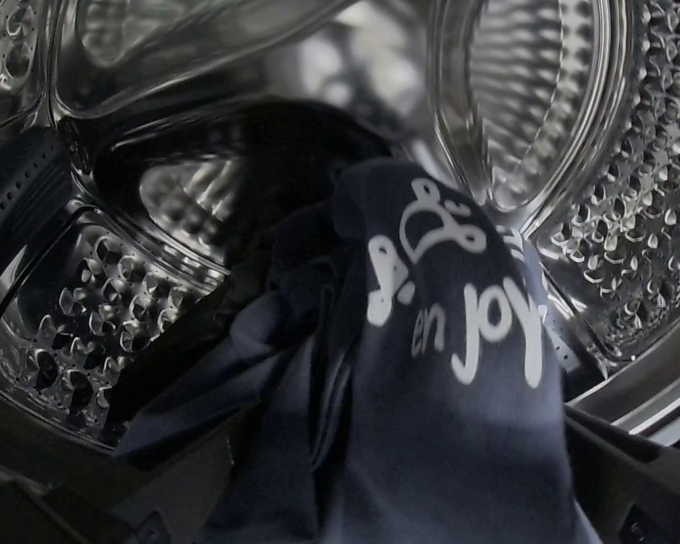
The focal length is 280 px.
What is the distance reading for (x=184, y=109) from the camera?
6.66 inches

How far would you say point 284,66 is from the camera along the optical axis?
147 mm

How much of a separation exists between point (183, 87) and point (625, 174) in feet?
1.203

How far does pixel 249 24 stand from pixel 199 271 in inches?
8.42

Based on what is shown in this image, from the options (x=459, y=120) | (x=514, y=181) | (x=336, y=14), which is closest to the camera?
(x=336, y=14)

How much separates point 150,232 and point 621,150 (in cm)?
44.6

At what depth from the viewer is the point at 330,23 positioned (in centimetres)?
12.5

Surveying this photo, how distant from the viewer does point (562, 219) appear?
0.230 m

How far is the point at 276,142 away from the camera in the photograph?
0.640 feet

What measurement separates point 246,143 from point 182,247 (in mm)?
123

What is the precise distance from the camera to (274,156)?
0.208 m

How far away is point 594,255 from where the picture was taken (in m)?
0.195

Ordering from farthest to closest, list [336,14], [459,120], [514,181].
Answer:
[514,181] > [459,120] > [336,14]

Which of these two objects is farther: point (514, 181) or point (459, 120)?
point (514, 181)

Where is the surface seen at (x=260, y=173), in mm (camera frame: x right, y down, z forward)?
(-67, -81, 220)

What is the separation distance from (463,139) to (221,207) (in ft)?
0.707

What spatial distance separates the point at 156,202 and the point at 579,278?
0.410 meters

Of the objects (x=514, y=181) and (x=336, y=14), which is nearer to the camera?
(x=336, y=14)

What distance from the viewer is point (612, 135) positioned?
16.3 cm

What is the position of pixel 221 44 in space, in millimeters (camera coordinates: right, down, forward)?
(-78, -136, 134)

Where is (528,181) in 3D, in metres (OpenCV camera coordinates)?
(0.200, -0.099, 0.244)

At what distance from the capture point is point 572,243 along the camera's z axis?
0.721ft
